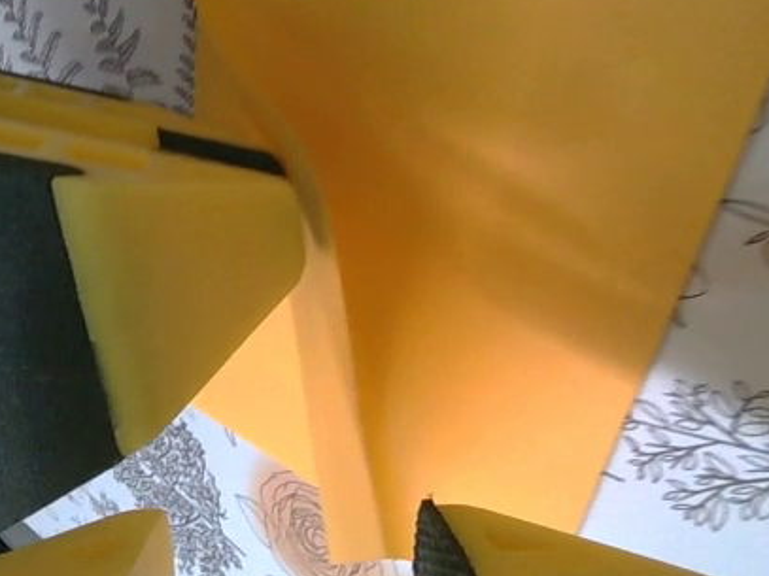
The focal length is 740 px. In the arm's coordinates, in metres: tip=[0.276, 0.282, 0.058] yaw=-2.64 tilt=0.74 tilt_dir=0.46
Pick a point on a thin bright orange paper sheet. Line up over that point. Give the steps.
Thin bright orange paper sheet: pixel (509, 17)
Going straight down, the gripper lands at: (486, 380)
Error right in the picture ≈ -0.001 m
Error up in the picture ≈ 0.060 m
Picture right, in the arm's axes = (cos(yaw), sin(yaw)) = (cos(-2.64), sin(-2.64)) = (-0.877, -0.481)
Picture up, in the arm's axes = (-sin(yaw), cos(yaw)) = (0.481, -0.877)
Move = error right × picture right + error up × picture up = -0.001 × (-0.877, -0.481) + 0.060 × (0.481, -0.877) = (0.030, -0.052) m
Goal = tip + move = (0.276, 0.282) + (0.030, -0.052) = (0.306, 0.230) m
Distance to move = √(0.030² + (-0.052)²) = 0.060 m
Lined up already (within 0.02 m)? 0.060 ≥ 0.02, so no
